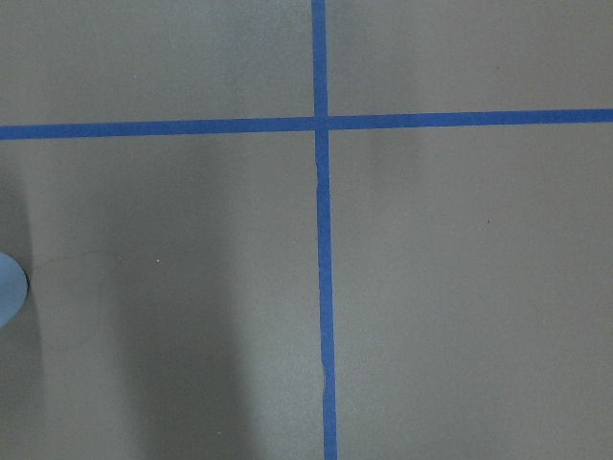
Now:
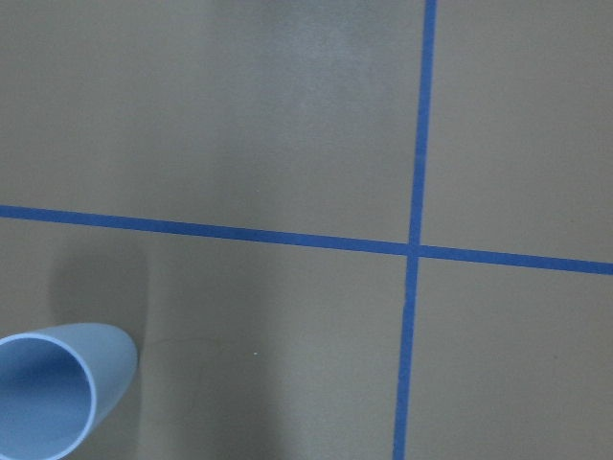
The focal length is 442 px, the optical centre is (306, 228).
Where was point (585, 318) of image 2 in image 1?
[517, 175]
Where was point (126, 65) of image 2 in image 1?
out of view
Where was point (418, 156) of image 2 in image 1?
[312, 13]
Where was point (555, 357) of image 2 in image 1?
[487, 222]
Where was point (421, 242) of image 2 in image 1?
[328, 114]
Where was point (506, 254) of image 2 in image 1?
[423, 114]
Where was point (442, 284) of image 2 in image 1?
[355, 157]
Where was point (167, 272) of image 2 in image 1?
[44, 183]
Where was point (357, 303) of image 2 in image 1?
[264, 190]
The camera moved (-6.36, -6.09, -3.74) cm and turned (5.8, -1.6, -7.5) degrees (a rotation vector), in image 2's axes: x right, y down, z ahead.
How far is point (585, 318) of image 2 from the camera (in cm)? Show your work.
Same point in image 1: (517, 175)
Lens distortion: small
With the camera's turn undone = (517, 175) rotated by (-5.8, 1.6, 7.5) degrees = (534, 248)
Shift in y = 248 - 318 = -70 px
Pixels from centre = 248 - 228 = 20 px
Depth = (focal length * move down - pixels from centre * move ahead) / shift = (442 * (-6.09) - 20 * (-3.74)) / (-70) = (-2691.78 - (-74.8)) / (-70) = -2616.98 / (-70) = 37.4 cm
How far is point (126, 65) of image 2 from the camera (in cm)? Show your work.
Same point in image 1: out of view, so can't triangulate
Depth by eye ~ 37.6 cm
